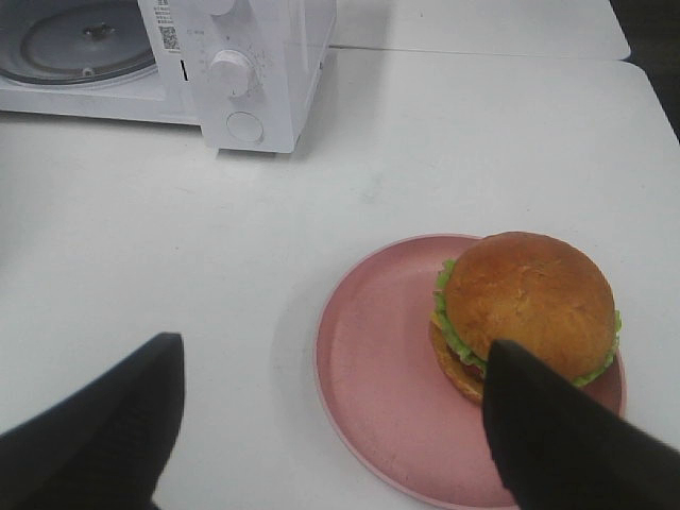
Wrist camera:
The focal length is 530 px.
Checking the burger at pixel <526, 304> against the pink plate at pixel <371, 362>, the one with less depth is the burger.
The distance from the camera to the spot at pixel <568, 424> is 8.6 cm.
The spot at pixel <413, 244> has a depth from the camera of 43.2 cm.
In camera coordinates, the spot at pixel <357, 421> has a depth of 35.8 cm.
